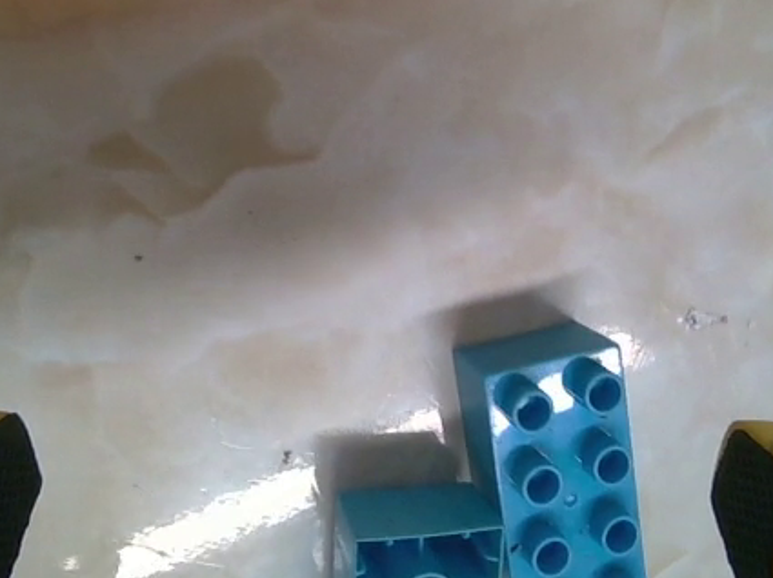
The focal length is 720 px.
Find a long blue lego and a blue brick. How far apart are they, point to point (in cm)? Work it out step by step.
Long blue lego: at (542, 393), depth ≈ 14.4 cm
Blue brick: at (421, 548), depth ≈ 14.8 cm
Difference in the image plane ≈ 4.1 cm
Depth difference = 14.8 − 14.4 = 0.4 cm
Distance = √(difference in the image plane² + depth difference²) = √(4.1² + 0.4²) = 4.1 cm
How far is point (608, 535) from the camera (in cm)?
15.5
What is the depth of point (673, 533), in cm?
18.2
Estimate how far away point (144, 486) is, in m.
0.151
